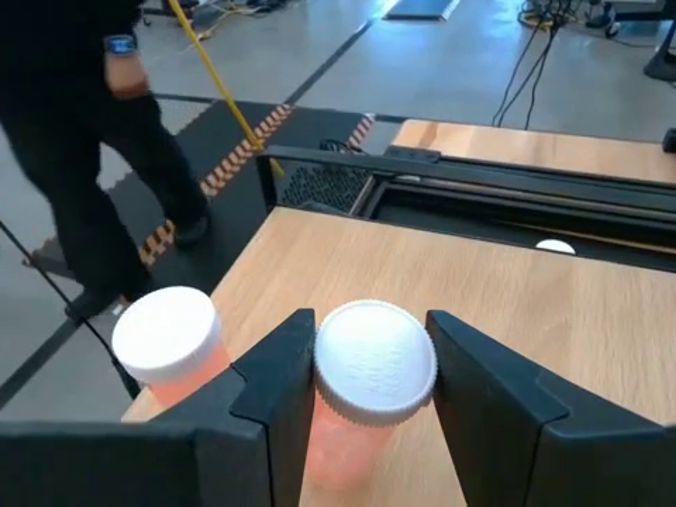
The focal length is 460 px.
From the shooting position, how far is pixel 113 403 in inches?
49.72

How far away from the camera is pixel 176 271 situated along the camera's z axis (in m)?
1.636

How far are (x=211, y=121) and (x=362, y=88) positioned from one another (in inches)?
34.45

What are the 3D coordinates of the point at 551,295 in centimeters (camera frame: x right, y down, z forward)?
(8.8, 1.7, 19.0)

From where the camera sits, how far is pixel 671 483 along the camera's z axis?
0.126ft

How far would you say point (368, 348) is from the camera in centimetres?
9.7

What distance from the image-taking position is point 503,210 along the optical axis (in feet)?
1.443

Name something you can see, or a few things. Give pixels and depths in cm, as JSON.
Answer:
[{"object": "white-capped pink bottle", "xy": [369, 369], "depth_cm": 9.4}]

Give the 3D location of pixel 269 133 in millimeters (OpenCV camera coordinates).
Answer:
(-353, -617, 2339)

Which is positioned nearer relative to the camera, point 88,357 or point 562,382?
point 562,382

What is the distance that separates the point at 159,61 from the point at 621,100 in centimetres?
292.2

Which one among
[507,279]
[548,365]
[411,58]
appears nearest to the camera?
[548,365]

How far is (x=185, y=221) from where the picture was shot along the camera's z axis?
1.671m

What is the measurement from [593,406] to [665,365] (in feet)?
0.424

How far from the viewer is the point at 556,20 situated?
299.3 cm

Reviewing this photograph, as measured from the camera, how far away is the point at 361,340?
0.098 metres

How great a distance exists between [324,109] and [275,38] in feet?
4.065

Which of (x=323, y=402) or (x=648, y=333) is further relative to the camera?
(x=648, y=333)
